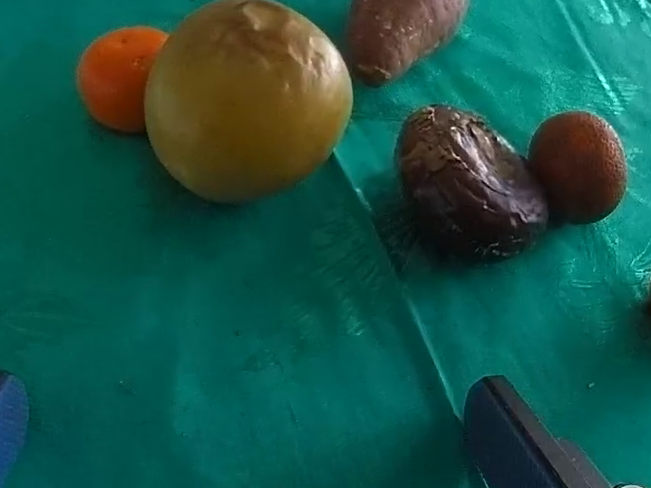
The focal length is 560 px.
Input: Would it be wrong to deny that the dark wrinkled fruit seen at x=474, y=197 is to the right of the greenish-brown round fruit seen at x=247, y=94, from the camera's perspective?
Output: yes
Input: Does nudging the greenish-brown round fruit seen at x=247, y=94 on its right side, as the camera sees it, move it farther or closer, relative to the dark wrinkled fruit seen at x=474, y=197?
Output: farther
